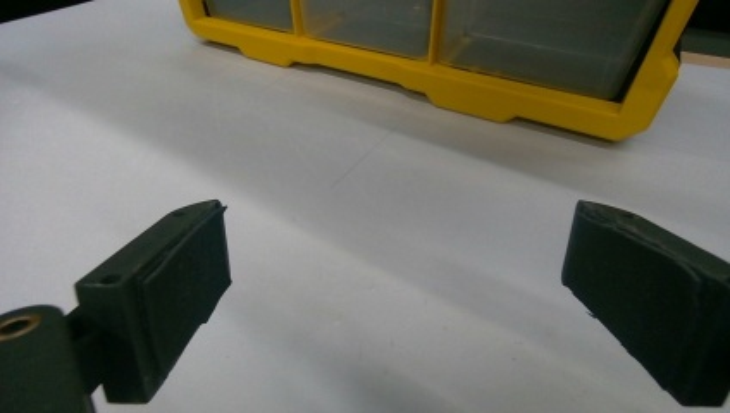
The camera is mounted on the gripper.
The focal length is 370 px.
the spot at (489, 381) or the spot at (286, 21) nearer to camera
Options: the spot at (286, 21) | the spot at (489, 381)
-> the spot at (489, 381)
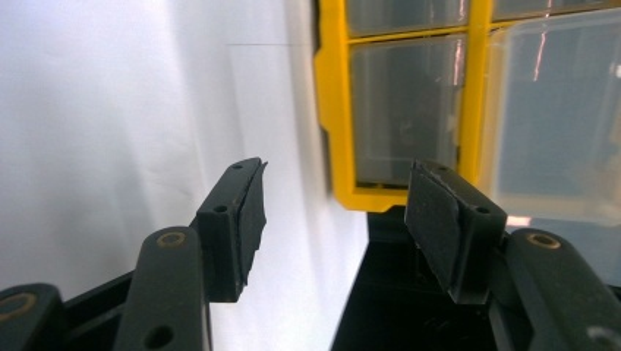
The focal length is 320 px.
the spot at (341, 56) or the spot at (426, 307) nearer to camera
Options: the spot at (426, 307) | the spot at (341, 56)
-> the spot at (341, 56)
